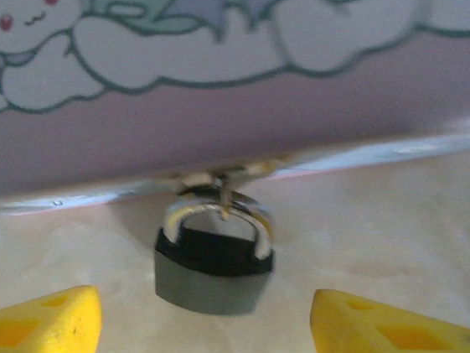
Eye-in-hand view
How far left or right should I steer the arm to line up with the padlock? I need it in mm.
1 millimeter to the right

